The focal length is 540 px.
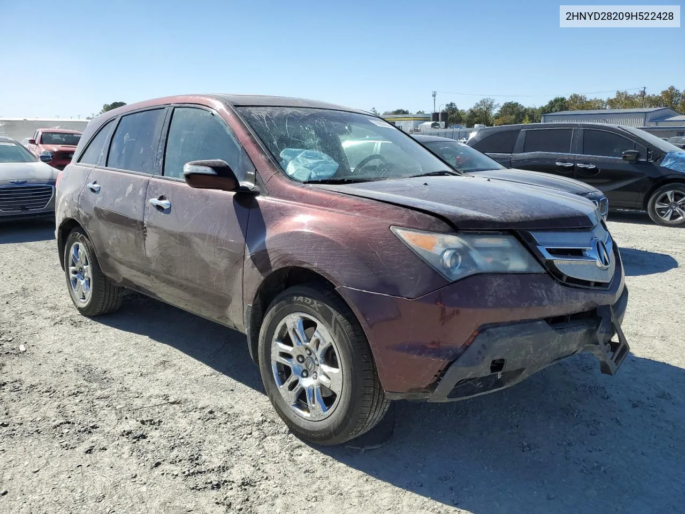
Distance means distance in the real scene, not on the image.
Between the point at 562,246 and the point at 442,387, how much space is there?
0.87m

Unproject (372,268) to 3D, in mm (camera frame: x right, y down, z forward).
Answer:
(129, 50, 2367)

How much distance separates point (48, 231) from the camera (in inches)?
375

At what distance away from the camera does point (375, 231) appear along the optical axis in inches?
95.1

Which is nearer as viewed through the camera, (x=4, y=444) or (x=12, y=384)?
(x=4, y=444)

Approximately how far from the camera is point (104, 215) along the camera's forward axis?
4129 mm

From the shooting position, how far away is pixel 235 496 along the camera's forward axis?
2.38 metres

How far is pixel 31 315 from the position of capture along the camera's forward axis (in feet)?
15.9

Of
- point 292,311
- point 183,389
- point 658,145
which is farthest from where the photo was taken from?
point 658,145

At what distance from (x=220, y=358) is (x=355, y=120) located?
1.95m

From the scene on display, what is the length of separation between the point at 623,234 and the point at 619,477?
6908mm

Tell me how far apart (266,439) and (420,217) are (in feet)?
4.65

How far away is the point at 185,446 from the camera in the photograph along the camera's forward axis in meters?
2.76

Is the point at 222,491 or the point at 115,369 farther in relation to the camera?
the point at 115,369

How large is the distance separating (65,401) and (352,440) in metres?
1.76

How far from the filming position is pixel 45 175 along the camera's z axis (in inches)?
376

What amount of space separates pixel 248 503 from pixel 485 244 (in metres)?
1.51

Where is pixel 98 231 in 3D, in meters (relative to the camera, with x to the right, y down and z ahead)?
(-1.90, -0.20, 4.24)

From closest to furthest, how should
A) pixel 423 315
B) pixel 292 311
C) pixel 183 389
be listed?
pixel 423 315 < pixel 292 311 < pixel 183 389

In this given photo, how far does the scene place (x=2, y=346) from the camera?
4121 mm

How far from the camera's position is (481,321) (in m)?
2.25

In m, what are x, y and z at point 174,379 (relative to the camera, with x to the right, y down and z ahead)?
(-1.09, 0.80, 3.54)
